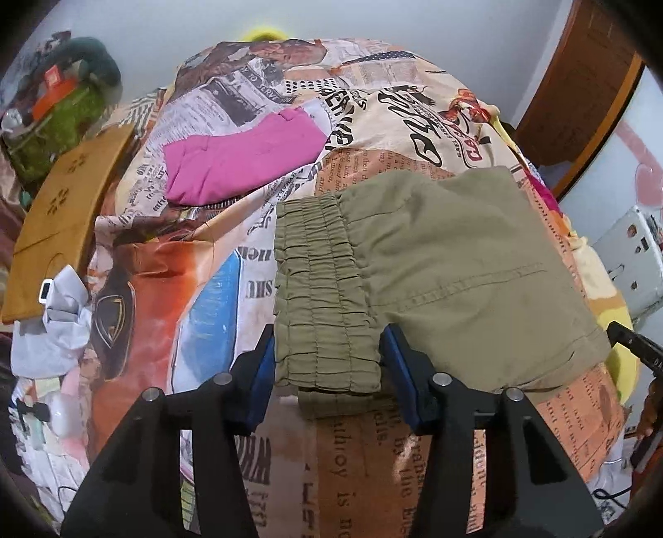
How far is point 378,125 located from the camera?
324mm

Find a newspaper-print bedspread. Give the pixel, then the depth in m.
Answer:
[340, 455], 0.103 m

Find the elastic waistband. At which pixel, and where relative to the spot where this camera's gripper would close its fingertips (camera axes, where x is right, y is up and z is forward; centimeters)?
(323,298), offset (-0.5, 1.8, 0.7)

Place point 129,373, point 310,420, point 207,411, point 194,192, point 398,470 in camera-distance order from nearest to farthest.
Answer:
point 207,411 < point 398,470 < point 310,420 < point 129,373 < point 194,192

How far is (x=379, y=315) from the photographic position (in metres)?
0.127

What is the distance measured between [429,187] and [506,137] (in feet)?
1.576

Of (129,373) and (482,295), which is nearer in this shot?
(482,295)

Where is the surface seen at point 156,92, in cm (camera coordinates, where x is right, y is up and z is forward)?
(-61.3, 60.4, 56.1)

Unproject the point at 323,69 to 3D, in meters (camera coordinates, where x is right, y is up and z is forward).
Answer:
(-0.024, 0.484, 0.486)

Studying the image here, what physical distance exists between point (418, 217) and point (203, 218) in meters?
0.257

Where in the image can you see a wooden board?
(62, 223)

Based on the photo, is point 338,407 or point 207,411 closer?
point 207,411

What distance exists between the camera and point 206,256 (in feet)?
0.895

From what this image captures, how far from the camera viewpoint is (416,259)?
0.150 m

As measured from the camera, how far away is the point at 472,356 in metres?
0.105

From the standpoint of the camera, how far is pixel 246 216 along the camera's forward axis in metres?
0.289

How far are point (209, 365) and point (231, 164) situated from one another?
279 mm

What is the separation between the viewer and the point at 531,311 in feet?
0.379

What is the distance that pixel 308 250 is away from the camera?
0.163m

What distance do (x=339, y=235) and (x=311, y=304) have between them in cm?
5.7
